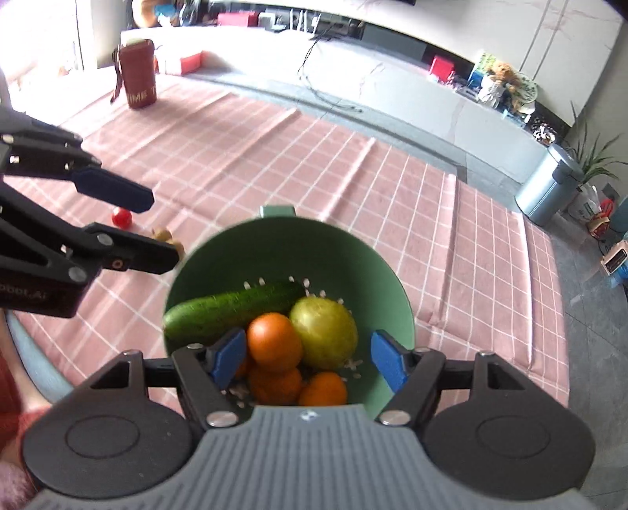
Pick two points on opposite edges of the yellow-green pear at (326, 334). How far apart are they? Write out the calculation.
Physical size: about 6.8 cm
Endpoints: (314, 296), (338, 369)
Size in pixels = sqrt((338 - 314)^2 + (369 - 296)^2) = 77 px
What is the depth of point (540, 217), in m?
1.189
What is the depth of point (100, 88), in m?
0.583
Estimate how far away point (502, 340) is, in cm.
32.6
